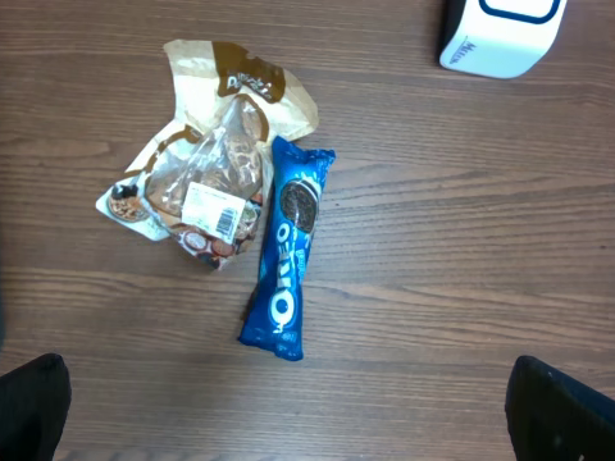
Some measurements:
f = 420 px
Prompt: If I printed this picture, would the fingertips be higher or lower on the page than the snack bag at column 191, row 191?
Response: Lower

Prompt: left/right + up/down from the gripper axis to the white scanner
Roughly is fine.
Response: Right by 20 centimetres, up by 7 centimetres

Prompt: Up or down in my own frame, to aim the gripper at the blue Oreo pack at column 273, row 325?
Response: Down

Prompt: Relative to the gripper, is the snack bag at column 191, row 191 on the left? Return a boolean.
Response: True

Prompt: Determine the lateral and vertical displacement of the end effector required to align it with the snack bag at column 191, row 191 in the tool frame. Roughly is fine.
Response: Left by 8 centimetres, down by 5 centimetres

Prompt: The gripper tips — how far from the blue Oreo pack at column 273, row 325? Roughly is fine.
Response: 27 centimetres

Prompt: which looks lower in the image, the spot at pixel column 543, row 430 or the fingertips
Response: The spot at pixel column 543, row 430

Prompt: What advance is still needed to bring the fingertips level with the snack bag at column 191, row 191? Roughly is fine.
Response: 26 centimetres

